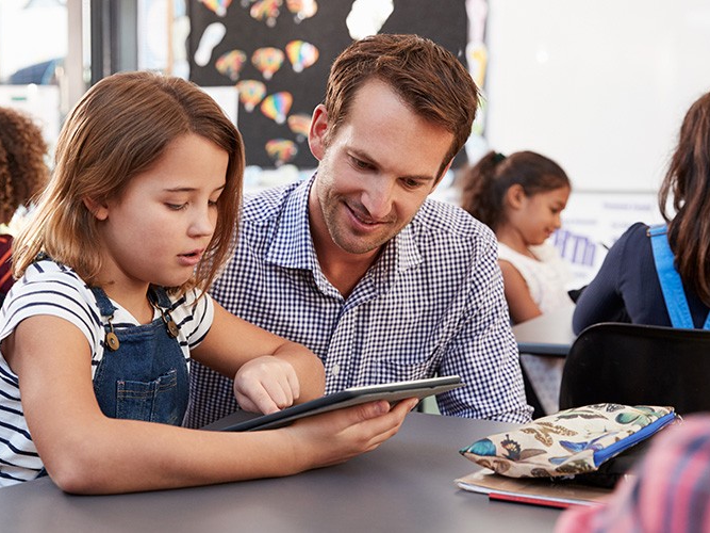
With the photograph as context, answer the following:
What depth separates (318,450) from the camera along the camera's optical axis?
1.03 m

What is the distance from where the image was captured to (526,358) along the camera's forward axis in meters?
2.41

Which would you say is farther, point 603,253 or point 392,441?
point 603,253

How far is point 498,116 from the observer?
4.62 metres

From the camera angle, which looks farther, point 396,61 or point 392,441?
point 396,61

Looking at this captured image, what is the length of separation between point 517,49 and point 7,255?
2.77m

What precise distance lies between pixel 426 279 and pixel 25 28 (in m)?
3.80

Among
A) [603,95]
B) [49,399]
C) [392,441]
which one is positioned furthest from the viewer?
[603,95]

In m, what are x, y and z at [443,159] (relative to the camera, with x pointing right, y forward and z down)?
(0.14, 1.60, -0.17)

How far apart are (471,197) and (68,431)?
8.89ft

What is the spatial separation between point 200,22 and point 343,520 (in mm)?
4622

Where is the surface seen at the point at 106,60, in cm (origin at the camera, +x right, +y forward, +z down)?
(-126, 515, -105)

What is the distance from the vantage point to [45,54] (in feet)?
16.2

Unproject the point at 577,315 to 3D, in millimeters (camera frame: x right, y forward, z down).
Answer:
(509, 2341, 111)

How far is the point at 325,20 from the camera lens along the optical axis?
196 inches

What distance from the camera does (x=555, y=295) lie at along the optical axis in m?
3.18

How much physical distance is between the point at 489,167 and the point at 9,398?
2.63m

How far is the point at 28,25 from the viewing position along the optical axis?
488cm

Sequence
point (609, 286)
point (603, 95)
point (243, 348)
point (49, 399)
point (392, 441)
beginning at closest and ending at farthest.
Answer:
point (49, 399), point (392, 441), point (243, 348), point (609, 286), point (603, 95)

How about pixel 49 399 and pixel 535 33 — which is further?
pixel 535 33

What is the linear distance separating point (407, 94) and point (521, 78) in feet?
10.3

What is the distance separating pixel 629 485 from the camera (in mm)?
334

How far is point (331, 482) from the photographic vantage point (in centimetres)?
100
